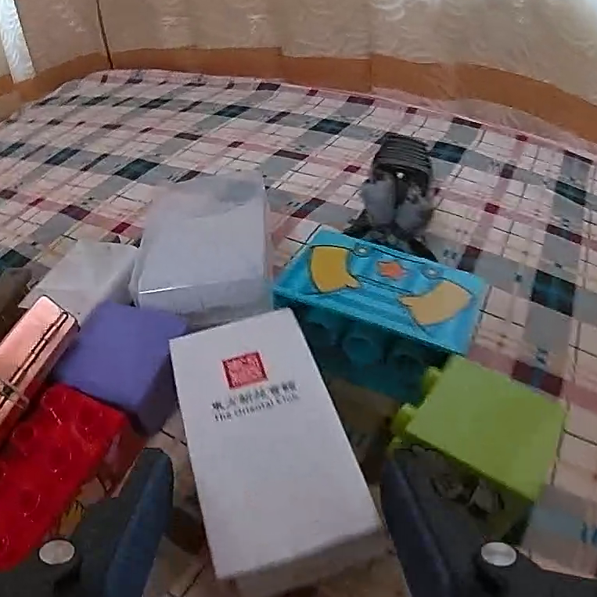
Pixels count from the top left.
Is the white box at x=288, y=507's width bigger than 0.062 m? no
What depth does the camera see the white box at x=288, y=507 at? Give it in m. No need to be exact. 0.11 m
